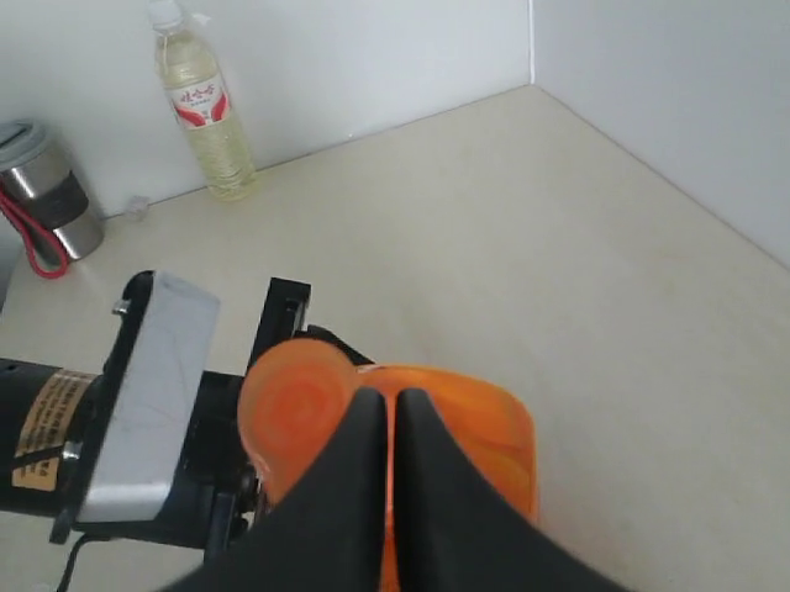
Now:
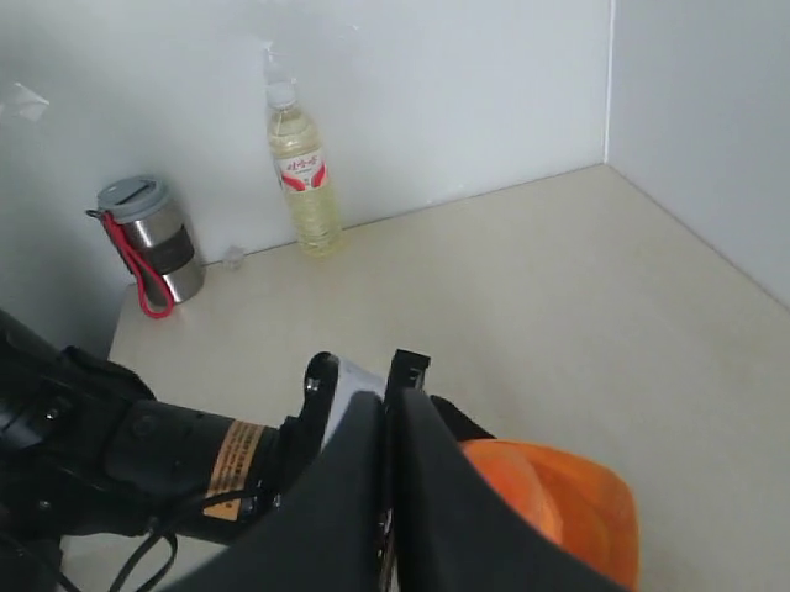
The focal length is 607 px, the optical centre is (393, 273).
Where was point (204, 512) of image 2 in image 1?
[14, 481]
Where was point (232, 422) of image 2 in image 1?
[56, 372]
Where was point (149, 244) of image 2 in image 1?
[32, 195]
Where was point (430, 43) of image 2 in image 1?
out of view
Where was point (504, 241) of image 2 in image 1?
[429, 170]
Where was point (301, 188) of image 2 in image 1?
[201, 122]
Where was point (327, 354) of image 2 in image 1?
[143, 276]
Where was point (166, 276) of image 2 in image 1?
[57, 231]
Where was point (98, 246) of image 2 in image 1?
out of view
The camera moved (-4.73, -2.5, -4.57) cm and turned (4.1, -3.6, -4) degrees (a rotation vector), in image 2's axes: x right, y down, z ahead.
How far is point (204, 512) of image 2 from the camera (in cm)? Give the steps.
Same point in image 1: (14, 481)
Lens distortion: small
Corrected for the turn = (14, 481) rotated by (-4.1, 3.6, 4) degrees = (42, 496)
Disparity in x = 42 - 204 = -162 px
Pixels from centre = 42 - 393 = -351 px
Depth = (focal length * move right - pixels from centre * move ahead) / disparity = (607 * (-4.73) - (-351) * (-4.57)) / (-162) = (-2871.11 - 1604.07) / (-162) = -4475.18 / (-162) = 27.6 cm
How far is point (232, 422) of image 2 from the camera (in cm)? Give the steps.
Same point in image 1: (56, 372)
Lens distortion: small
Corrected for the turn = (56, 372) rotated by (-4.1, 3.6, 4) degrees = (93, 391)
Disparity in x = 93 - 232 = -139 px
Pixels from centre = 93 - 393 = -300 px
Depth = (focal length * move right - pixels from centre * move ahead) / disparity = (607 * (-4.73) - (-300) * (-4.57)) / (-139) = (-2871.11 - 1371) / (-139) = -4242.11 / (-139) = 30.5 cm
